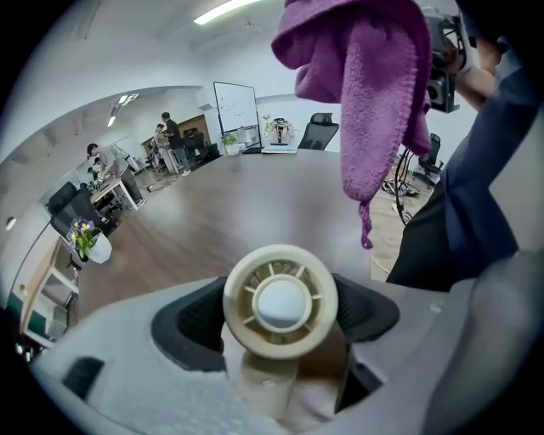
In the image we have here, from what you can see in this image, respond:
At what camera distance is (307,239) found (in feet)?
0.80

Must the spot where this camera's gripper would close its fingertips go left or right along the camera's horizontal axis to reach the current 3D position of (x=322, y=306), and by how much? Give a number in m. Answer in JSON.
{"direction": "right", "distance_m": 0.020}

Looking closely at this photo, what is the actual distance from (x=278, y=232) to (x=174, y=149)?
3753 millimetres

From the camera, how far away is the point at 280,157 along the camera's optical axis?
2.108 ft

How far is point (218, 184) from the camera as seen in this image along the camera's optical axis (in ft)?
1.50

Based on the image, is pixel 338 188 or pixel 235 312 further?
pixel 338 188

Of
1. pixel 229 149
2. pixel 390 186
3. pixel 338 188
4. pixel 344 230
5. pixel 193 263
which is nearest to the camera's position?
pixel 193 263

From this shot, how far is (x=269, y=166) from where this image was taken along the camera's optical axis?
0.56 meters

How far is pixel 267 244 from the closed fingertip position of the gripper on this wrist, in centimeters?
13.5

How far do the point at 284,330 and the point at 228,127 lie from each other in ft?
8.82

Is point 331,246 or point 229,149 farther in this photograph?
point 229,149

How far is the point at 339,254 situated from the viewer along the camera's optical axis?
21.1 centimetres

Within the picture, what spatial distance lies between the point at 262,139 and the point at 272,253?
11.655ft

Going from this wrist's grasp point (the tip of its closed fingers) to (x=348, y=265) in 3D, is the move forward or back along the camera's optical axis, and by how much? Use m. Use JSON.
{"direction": "forward", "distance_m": 0.082}

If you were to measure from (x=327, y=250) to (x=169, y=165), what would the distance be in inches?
179.72

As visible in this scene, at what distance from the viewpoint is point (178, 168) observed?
3.01 m

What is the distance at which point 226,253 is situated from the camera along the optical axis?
230 millimetres

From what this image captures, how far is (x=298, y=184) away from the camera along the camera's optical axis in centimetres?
40.7

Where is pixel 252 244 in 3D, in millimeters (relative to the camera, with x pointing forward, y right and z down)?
(245, -48, 58)

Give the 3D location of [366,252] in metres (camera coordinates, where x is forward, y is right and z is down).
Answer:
(0.204, 0.166, 0.071)

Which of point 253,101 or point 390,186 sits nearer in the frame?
point 390,186

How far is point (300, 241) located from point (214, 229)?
0.19 m

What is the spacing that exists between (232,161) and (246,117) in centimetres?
242.4

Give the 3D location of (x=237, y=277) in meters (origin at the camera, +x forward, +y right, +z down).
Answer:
(0.075, -0.025, 0.040)

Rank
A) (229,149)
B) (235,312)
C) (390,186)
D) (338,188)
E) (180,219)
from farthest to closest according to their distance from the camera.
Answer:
(390,186) > (229,149) > (338,188) > (180,219) > (235,312)

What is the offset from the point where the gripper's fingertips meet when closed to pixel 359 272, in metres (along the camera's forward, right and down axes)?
(0.070, 0.128, 0.042)

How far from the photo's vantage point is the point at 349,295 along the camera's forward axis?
6.4 centimetres
